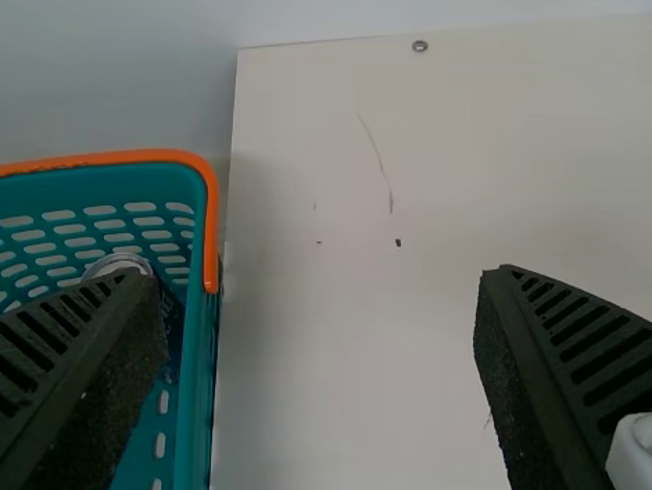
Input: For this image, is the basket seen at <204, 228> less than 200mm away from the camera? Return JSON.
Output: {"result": false}
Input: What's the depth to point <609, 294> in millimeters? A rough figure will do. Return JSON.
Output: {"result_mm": 357}
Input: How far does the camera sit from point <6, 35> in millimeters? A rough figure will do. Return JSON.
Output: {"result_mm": 486}
